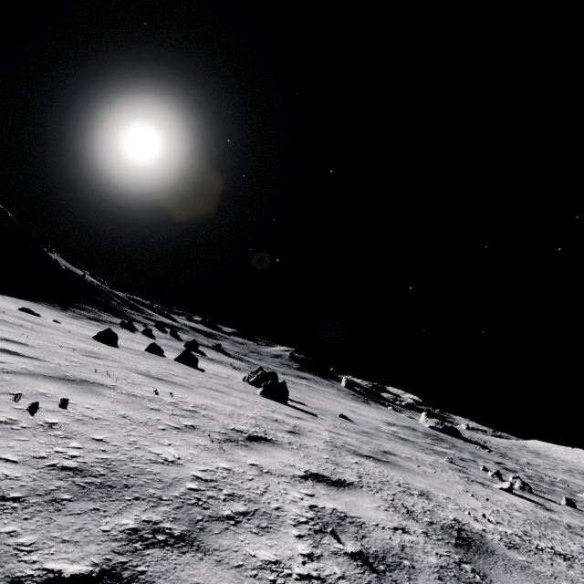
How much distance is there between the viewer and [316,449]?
13.0 ft

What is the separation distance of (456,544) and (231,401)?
4390mm

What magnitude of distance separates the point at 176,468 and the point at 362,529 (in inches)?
50.3

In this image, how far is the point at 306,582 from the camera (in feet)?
3.96

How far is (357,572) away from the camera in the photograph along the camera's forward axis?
1.40 m

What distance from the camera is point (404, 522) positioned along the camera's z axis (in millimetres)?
2291

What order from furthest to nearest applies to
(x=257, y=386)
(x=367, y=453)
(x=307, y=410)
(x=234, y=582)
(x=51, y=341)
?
(x=257, y=386) > (x=307, y=410) > (x=51, y=341) > (x=367, y=453) > (x=234, y=582)

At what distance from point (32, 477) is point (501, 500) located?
20.7 ft

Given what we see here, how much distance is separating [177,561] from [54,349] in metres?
5.31

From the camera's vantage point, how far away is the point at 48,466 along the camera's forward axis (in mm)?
1437

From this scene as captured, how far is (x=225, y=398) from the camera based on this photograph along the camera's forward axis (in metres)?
6.13

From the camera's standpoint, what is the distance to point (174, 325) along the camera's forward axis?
62.4 meters

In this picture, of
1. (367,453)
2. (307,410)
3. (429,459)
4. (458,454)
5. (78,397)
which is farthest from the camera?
(458,454)

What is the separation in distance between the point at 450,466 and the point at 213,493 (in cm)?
847

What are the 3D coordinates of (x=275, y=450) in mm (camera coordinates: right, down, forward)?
(-185, 1735, 3199)

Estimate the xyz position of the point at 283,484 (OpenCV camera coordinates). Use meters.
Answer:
(-0.07, 1.48, 2.26)

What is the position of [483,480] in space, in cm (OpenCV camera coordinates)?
(467, 460, 713)

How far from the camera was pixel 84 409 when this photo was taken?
2.47 metres

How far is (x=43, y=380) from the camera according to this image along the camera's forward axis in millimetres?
2939

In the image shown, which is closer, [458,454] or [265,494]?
[265,494]

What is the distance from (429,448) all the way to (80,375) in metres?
15.6

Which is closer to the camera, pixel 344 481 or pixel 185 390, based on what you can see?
pixel 344 481

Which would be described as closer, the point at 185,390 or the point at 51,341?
the point at 185,390
